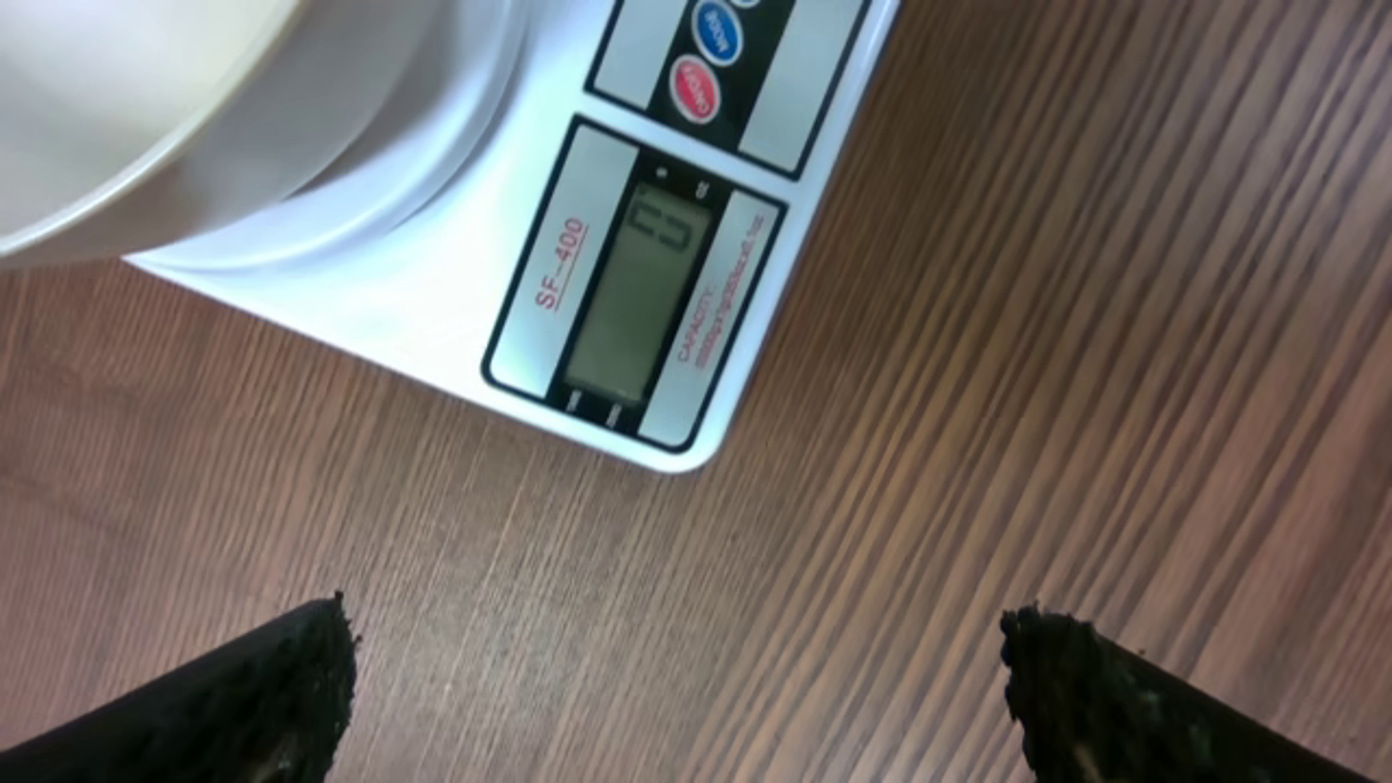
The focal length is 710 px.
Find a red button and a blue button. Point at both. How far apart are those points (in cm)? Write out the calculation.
Red button: pixel (692, 85), depth ≈ 16.7 cm
Blue button: pixel (718, 31), depth ≈ 16.6 cm
Offset in the image plane ≈ 1.4 cm
Depth offset = 16.7 - 16.6 = 0.1 cm
Total distance = sqrt(offset in the image plane^2 + depth offset^2) = sqrt(1.4^2 + 0.1^2) = 1.4 cm
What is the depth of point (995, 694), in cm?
20.1
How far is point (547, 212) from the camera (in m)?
0.168
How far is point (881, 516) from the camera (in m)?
0.196
